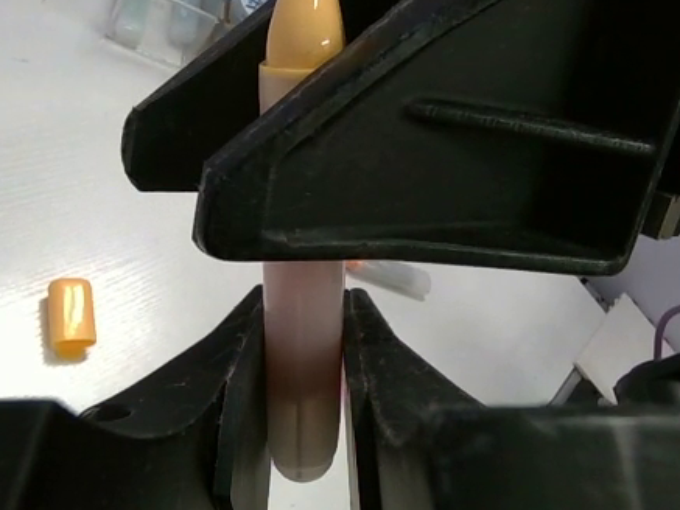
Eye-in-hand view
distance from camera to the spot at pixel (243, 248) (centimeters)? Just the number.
8.2

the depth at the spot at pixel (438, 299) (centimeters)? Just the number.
54.6

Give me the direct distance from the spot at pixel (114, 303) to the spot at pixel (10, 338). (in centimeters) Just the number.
6.1

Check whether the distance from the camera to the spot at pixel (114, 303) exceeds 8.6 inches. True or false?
true

